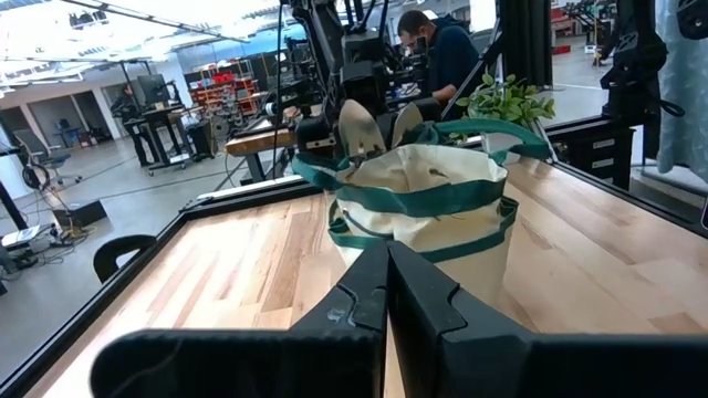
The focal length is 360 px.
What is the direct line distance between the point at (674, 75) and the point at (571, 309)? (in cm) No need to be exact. around 73 cm
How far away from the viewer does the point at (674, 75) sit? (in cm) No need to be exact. around 75 cm
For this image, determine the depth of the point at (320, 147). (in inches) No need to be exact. around 19 in
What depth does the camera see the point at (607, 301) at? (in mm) around 340 mm
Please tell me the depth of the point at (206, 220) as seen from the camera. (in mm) around 785 mm
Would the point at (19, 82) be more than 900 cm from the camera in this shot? no
